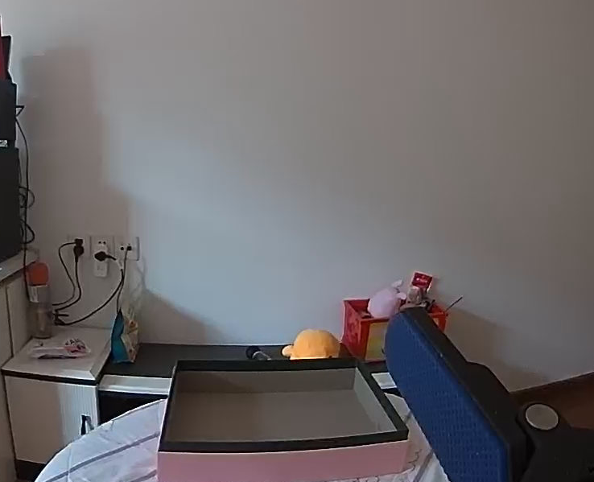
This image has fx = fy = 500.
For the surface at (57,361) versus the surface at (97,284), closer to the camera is the surface at (57,361).
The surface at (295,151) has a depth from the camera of 1.71 metres.
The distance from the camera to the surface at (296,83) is 1.69 metres.
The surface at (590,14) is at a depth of 1.89 metres.
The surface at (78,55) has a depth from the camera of 1.53 metres.
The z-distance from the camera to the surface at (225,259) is 1.72 metres.
